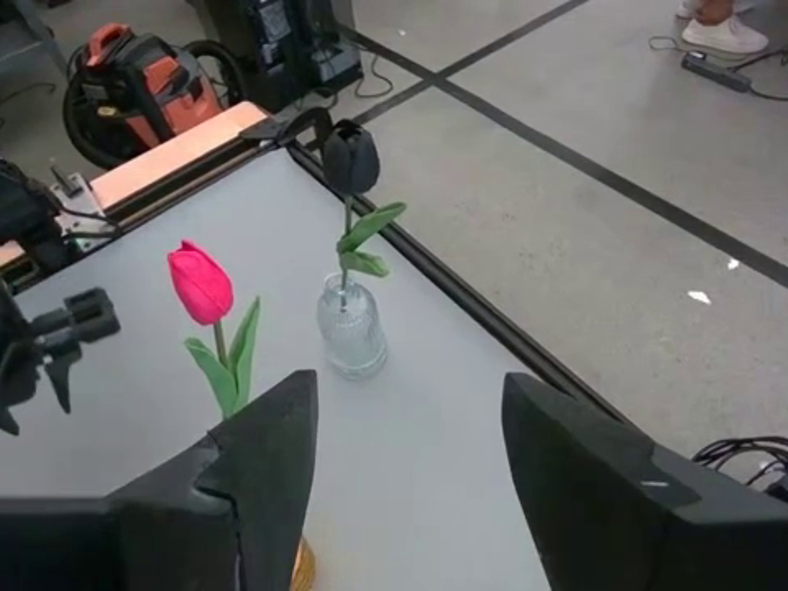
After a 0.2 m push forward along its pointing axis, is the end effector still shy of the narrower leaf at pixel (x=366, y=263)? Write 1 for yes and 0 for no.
1

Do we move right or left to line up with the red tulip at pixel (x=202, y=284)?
In the photo, the red tulip at pixel (x=202, y=284) is found to the left of the gripper.

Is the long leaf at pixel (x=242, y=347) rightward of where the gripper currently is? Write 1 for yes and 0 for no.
0

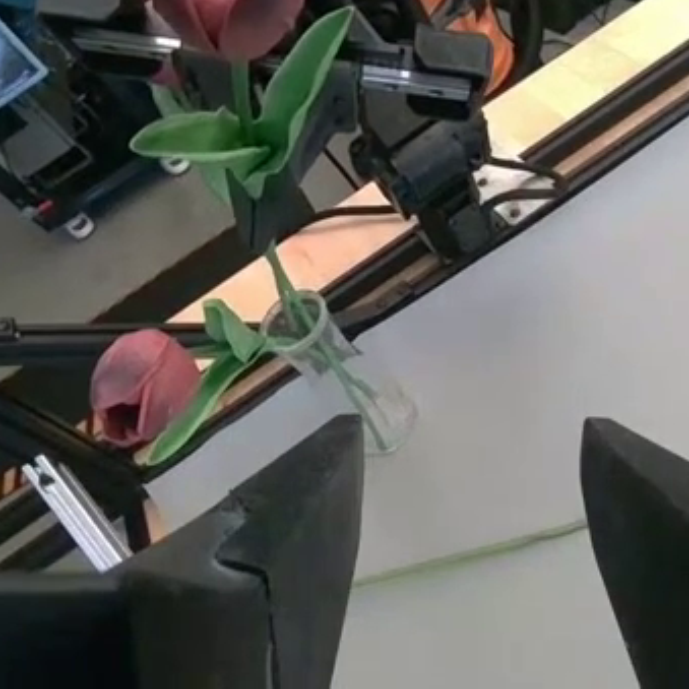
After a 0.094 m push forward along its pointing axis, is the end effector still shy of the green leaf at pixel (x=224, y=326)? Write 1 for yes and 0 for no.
1

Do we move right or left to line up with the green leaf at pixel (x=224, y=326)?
In the photo, the green leaf at pixel (x=224, y=326) is found to the left of the gripper.

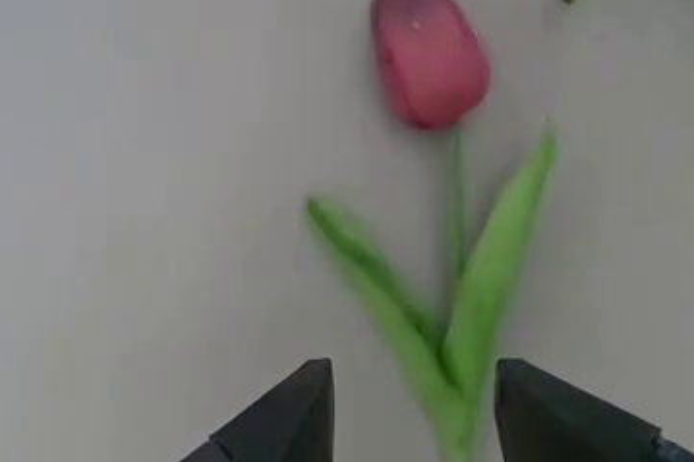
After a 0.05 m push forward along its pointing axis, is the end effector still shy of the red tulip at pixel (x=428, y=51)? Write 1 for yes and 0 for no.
1

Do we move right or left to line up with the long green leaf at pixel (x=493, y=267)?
In the photo, the long green leaf at pixel (x=493, y=267) is found to the right of the gripper.

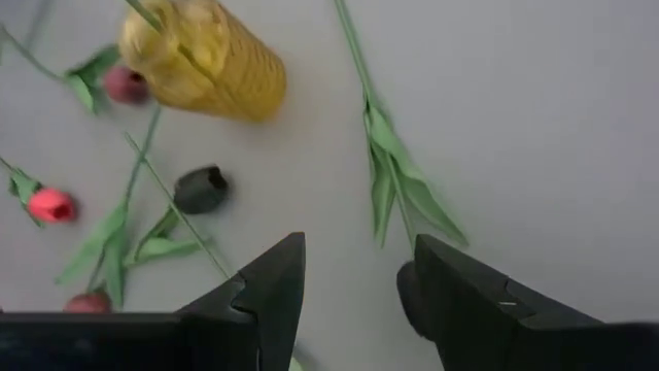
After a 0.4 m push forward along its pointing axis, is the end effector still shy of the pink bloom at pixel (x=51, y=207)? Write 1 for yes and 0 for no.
0

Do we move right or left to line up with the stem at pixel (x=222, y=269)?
In the photo, the stem at pixel (x=222, y=269) is found to the left of the gripper.

